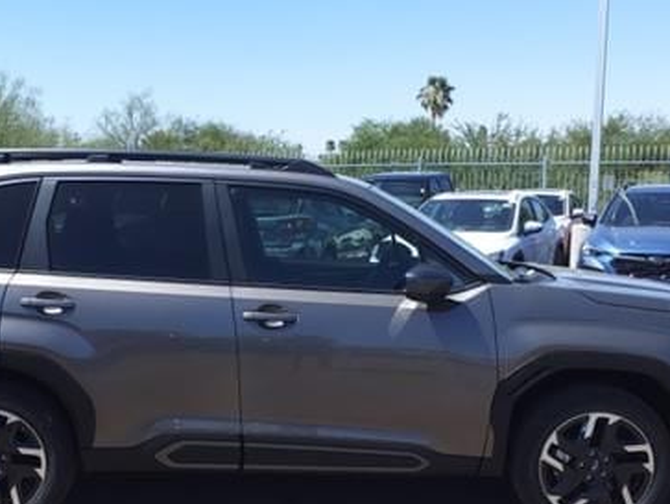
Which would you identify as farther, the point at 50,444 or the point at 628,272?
the point at 628,272

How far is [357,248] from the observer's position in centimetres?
445

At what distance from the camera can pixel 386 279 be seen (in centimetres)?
439

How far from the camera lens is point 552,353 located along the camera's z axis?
13.9ft

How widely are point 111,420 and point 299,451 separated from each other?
902mm

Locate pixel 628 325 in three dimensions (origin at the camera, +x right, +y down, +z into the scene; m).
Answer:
(1.35, 0.34, 4.31)

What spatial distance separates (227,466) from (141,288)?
94 cm

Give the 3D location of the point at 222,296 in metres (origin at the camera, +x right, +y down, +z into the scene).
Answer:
(-0.53, 0.21, 4.33)

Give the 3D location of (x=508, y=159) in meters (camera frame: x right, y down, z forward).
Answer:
(4.70, -2.49, 25.50)

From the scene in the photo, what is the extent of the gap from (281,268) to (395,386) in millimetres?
782

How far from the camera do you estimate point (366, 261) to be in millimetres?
4431

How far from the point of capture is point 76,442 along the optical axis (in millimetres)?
4381

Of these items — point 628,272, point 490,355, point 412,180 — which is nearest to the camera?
point 490,355

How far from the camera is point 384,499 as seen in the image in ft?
16.0

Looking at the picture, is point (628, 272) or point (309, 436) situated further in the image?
point (628, 272)

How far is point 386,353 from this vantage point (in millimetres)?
4237

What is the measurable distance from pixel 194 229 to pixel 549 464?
2010mm

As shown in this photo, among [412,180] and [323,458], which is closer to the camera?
[323,458]

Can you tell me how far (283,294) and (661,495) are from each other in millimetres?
1992

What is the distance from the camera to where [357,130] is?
53644 mm

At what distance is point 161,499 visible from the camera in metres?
4.91

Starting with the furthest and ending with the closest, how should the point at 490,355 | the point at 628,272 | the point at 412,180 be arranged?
1. the point at 412,180
2. the point at 628,272
3. the point at 490,355

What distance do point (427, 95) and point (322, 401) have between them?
2750 inches
